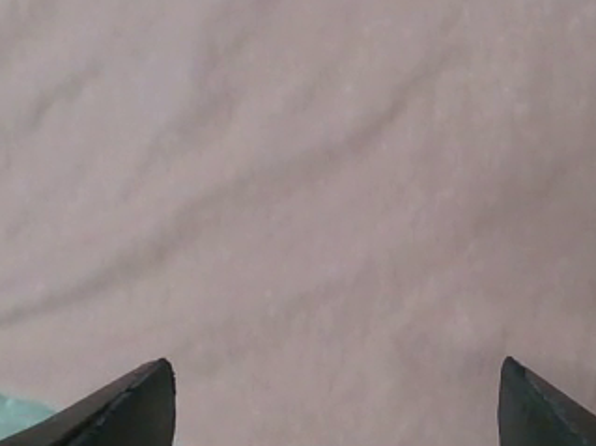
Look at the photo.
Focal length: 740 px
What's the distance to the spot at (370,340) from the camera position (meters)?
0.264 m
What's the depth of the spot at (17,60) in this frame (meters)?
0.307 m
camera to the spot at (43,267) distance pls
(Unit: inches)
12.2 in
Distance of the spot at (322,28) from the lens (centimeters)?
26.4 cm
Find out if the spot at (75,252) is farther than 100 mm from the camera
yes
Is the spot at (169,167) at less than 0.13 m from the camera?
no
